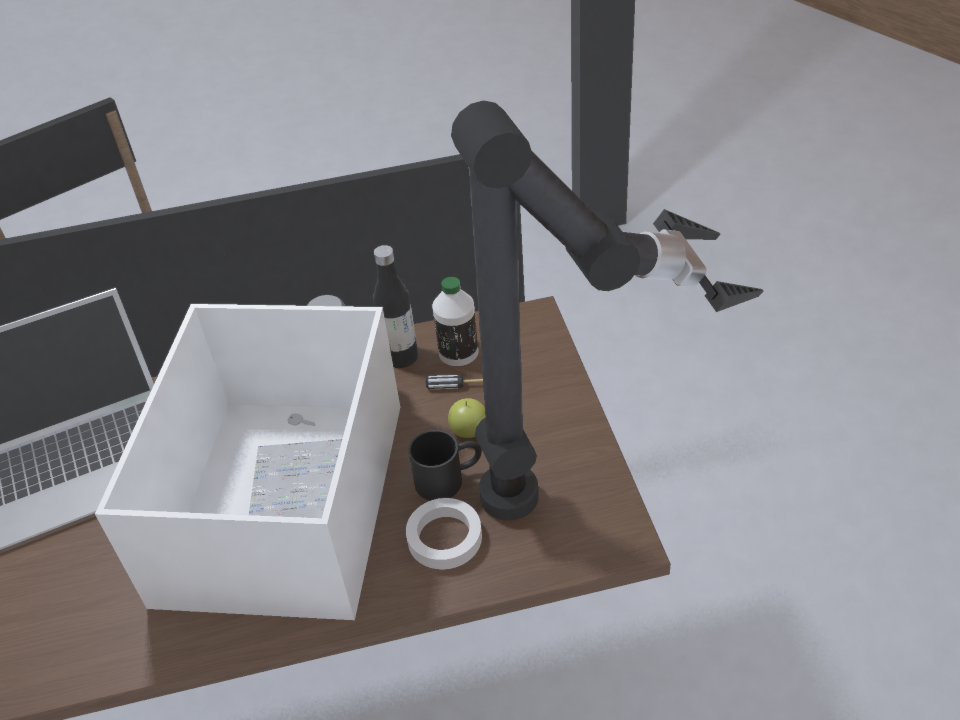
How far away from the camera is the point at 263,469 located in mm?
1576

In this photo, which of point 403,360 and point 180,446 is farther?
point 403,360

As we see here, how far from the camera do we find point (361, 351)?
5.195ft

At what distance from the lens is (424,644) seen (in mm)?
2383

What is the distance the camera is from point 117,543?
1.320 metres

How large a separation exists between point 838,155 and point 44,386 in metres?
2.963

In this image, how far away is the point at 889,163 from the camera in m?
3.629

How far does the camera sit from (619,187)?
3.363 meters

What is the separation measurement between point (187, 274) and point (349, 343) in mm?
563

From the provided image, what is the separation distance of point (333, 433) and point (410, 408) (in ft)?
0.434

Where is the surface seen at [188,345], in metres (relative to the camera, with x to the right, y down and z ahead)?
(-0.440, -0.022, 1.534)

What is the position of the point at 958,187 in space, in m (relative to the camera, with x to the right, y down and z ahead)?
(1.651, -0.595, 3.501)

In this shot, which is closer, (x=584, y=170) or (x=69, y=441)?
(x=69, y=441)

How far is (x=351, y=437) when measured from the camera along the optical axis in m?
1.354

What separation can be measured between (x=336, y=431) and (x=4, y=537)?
51.9 centimetres

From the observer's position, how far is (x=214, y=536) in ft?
4.219

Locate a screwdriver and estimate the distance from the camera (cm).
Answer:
(448, 382), 168.6 cm
